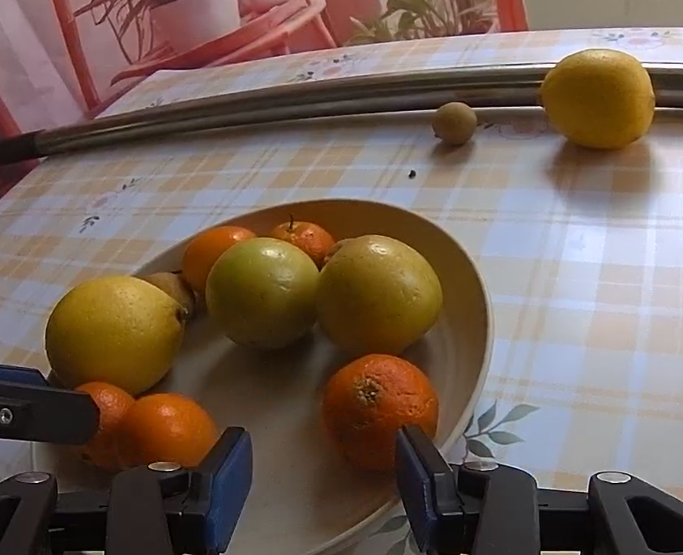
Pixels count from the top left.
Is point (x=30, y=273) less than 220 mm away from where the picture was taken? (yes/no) No.
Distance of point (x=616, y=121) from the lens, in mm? About 284 mm.
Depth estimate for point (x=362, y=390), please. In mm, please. About 188 mm.
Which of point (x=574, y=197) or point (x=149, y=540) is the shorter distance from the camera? Point (x=149, y=540).
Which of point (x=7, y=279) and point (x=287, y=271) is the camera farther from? Point (x=7, y=279).
